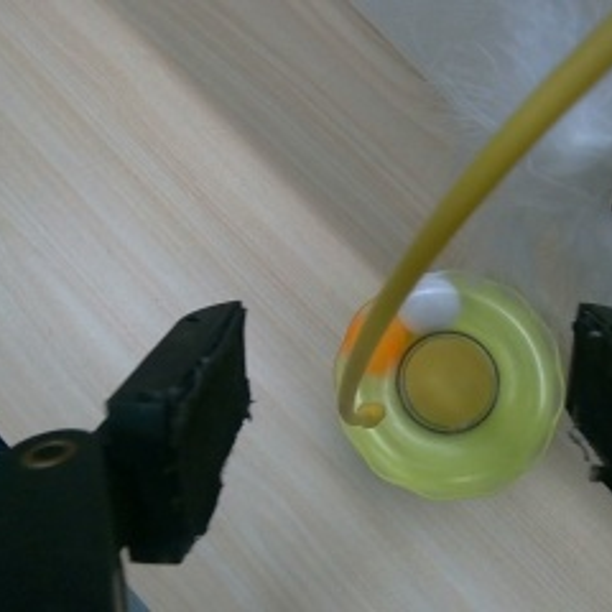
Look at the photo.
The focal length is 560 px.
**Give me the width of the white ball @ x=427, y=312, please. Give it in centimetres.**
1.9cm

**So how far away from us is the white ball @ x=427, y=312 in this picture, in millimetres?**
203mm

